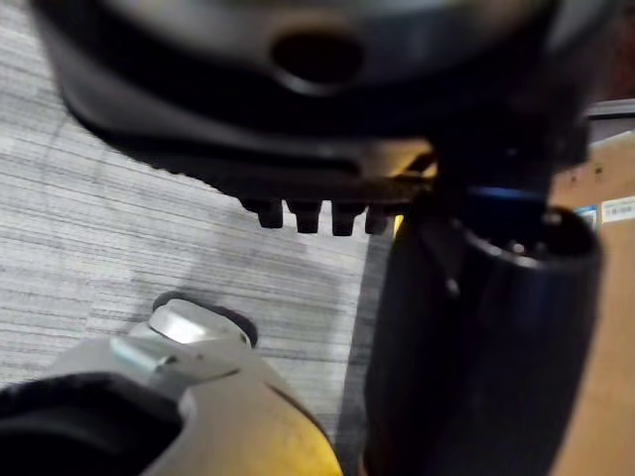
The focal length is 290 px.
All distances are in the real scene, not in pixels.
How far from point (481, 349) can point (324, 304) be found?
0.656 meters

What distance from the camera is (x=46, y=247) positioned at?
1.627ft

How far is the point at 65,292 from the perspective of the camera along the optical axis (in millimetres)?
506

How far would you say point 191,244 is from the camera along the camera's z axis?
0.577m

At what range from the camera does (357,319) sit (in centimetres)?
72.8

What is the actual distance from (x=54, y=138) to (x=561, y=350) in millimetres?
713

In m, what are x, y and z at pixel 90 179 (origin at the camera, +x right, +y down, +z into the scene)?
(-0.422, -0.130, 0.519)

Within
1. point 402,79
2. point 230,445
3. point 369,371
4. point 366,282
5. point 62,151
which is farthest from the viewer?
point 366,282

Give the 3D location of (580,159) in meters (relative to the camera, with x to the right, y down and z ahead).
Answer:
(0.043, -0.016, 0.051)

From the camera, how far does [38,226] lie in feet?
1.612

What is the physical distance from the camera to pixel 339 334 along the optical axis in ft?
2.326

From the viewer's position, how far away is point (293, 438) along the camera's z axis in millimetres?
91

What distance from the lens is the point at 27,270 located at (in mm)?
486

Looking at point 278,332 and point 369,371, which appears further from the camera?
point 278,332

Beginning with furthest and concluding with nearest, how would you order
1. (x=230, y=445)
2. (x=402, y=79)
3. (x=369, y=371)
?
(x=230, y=445) > (x=369, y=371) > (x=402, y=79)

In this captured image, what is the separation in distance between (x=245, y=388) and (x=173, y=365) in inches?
1.09

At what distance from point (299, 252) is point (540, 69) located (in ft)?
2.080

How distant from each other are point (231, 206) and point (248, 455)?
1.847ft

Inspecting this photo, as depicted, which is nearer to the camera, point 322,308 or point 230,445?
point 230,445

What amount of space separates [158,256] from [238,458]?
551 mm

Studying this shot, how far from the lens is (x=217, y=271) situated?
596 millimetres

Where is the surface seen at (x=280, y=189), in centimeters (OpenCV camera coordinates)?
(-1.2, -1.5, 7.1)

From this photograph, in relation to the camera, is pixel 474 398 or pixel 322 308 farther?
pixel 322 308
